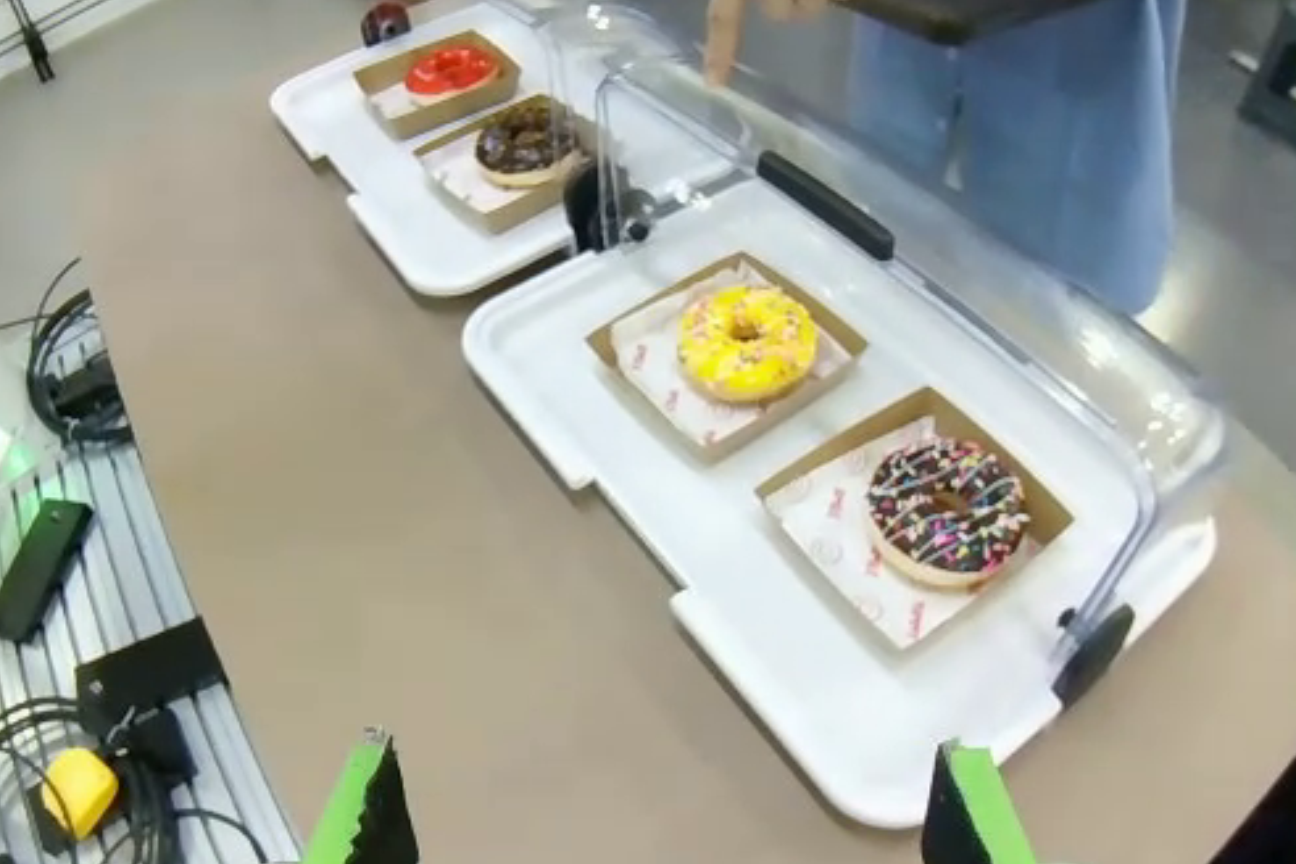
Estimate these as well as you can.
Q1. A point one quarter of the way from the red-glazed donut at column 451, row 69 toward the yellow donut at column 746, row 338 lies on which side of the red-glazed donut at column 451, row 69, right or left?
A1. Right

Q2. Could the gripper sweep through the whole right half of the photo and hit the part of the cardboard box at column 378, row 77?
A2. No

Q3. Were the white tray at column 862, row 709 exchanged with an item placed at the very middle of the picture, in which direction, left or right, would the white tray at column 862, row 709 be carried?
A3. Left

Q4. If some code reports x(the yellow donut at column 746, row 338) > x(the red-glazed donut at column 451, row 69) for this photo, which way across the image, left or right, does its x-axis run?
A4. Right

